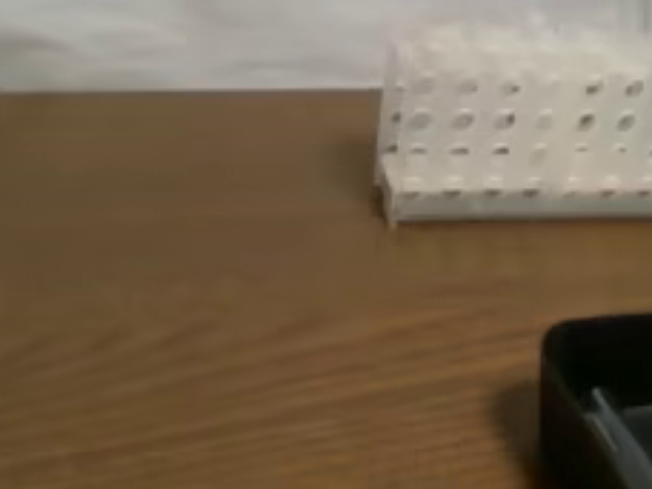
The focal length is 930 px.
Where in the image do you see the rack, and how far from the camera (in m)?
(553, 130), 0.480 m

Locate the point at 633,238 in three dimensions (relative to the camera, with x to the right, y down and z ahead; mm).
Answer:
(168, -3, 501)

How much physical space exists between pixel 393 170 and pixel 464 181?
0.129ft

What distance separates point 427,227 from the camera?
497 mm

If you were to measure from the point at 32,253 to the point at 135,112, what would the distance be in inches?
6.59

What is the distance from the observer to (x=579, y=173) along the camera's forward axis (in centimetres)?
49.5

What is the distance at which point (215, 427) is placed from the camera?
35.9cm

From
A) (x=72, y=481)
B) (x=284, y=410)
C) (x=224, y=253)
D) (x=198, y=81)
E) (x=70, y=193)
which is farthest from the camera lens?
(x=198, y=81)

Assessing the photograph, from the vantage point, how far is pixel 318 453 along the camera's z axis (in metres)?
0.350

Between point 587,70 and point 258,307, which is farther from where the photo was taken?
point 587,70

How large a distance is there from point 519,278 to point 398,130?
9.6 centimetres

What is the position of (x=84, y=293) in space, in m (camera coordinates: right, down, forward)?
(-0.111, 0.022, 0.428)

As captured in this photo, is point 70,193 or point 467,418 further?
point 70,193

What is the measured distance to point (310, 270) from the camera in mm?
457

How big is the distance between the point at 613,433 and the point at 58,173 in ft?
1.085

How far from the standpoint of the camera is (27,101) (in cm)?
60.1

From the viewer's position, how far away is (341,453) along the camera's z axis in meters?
0.351

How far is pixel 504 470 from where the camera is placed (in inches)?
13.73
